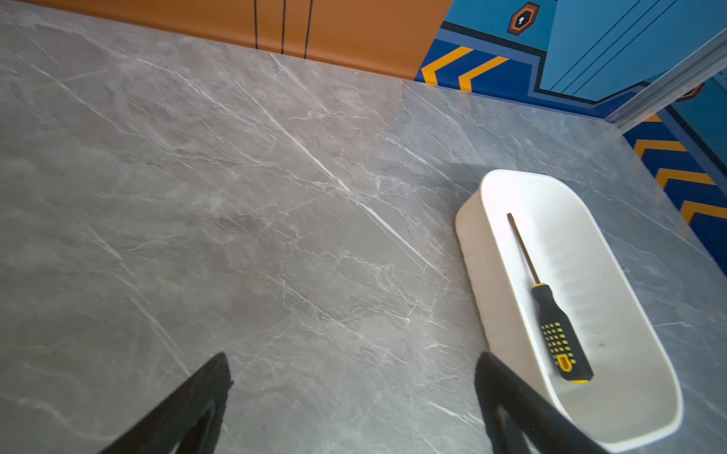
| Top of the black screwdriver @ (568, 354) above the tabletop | 3.0 cm |
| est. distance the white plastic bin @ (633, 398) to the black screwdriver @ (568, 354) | 6.2 cm |
